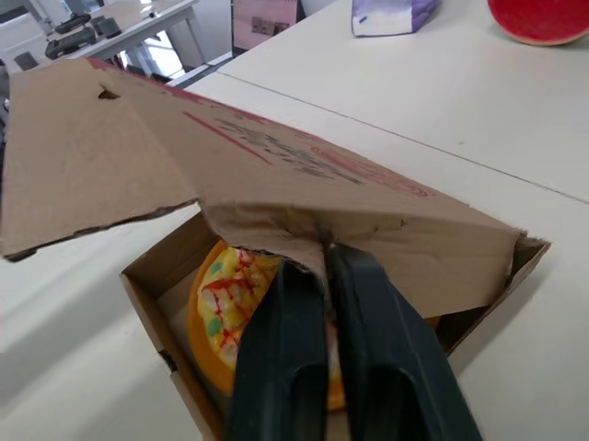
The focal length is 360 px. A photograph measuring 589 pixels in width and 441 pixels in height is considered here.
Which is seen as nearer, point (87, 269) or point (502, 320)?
point (502, 320)

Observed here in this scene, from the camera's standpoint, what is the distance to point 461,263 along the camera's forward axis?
0.500 feet

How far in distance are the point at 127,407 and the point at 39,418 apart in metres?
0.070

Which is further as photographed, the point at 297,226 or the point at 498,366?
the point at 498,366

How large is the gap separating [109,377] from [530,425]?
0.835ft

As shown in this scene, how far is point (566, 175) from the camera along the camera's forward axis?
25.2cm

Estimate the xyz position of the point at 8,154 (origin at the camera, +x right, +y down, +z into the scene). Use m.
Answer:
(-0.073, -0.017, 0.090)

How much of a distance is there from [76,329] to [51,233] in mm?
283

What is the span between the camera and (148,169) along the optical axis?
7.7 cm

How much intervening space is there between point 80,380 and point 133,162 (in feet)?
0.814

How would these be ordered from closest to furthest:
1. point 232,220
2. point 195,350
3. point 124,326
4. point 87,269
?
point 232,220 < point 195,350 < point 124,326 < point 87,269

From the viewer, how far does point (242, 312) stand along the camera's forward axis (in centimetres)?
22.2

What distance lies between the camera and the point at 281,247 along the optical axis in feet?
0.252

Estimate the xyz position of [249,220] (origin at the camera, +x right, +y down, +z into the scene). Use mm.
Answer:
(-10, 0, 76)

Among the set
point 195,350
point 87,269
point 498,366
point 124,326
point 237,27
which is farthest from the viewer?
point 237,27

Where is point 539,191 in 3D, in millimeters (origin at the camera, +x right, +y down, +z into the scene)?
(171, -21, 249)

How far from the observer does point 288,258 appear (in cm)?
7.4

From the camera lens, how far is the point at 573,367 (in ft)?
0.553

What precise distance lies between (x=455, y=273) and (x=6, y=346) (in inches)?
14.12

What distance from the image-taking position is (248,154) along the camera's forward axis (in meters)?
0.118

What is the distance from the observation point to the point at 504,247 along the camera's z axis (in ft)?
0.585

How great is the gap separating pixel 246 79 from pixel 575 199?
469mm

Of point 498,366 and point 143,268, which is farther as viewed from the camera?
point 143,268
